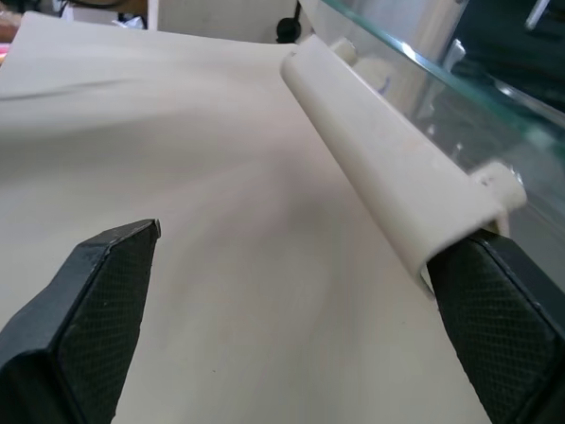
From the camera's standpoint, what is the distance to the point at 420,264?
0.092 m

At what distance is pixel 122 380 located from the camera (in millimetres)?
74

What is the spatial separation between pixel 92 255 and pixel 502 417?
8.2 centimetres

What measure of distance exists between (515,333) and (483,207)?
3.0cm

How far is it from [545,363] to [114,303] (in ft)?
0.246

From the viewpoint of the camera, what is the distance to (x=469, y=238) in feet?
0.256

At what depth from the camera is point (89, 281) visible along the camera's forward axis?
6.4cm

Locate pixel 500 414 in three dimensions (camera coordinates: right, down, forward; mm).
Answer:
(39, 37, 68)

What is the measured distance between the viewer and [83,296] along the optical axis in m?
0.062

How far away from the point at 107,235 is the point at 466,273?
77mm

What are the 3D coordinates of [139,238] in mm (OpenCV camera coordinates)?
(-33, 6, 86)

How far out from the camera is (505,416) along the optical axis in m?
0.067

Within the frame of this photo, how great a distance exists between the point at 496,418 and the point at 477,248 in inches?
1.24

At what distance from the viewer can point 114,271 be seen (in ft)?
0.237

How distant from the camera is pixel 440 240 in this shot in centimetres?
8.8

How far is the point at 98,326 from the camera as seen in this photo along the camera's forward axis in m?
0.065

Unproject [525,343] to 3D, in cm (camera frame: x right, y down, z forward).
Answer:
(4.0, 2.2, 6.3)

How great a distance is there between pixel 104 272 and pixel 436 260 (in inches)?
2.77
